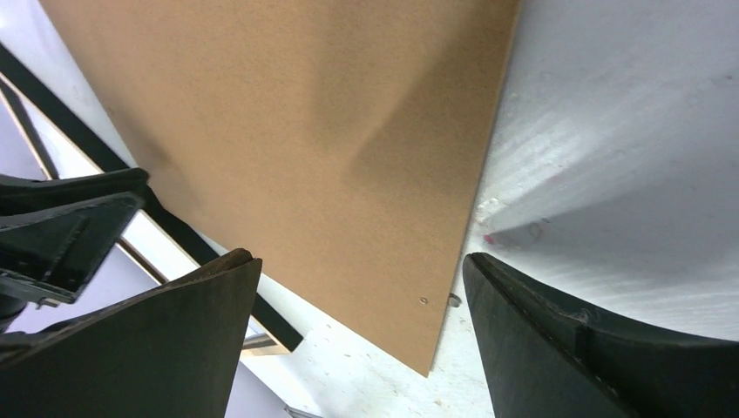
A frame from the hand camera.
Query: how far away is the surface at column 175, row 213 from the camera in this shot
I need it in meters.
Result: 0.386 m.
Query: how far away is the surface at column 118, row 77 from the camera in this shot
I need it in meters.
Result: 0.251 m.
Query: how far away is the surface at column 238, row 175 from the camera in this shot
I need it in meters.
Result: 0.233 m.
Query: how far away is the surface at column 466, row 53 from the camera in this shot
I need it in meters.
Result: 0.108 m.
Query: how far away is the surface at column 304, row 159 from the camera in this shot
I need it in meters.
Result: 0.177 m.
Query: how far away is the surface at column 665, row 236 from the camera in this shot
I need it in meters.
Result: 0.108 m.
